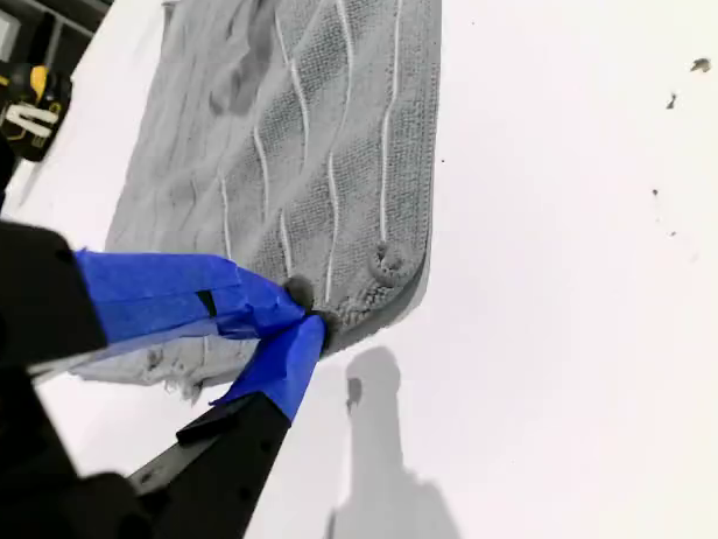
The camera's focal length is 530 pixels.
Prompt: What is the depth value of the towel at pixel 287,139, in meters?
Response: 0.222 m, roughly.

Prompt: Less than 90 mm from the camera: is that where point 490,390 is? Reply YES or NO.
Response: NO

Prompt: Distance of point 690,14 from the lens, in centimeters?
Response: Roughly 12.2 cm from the viewpoint.

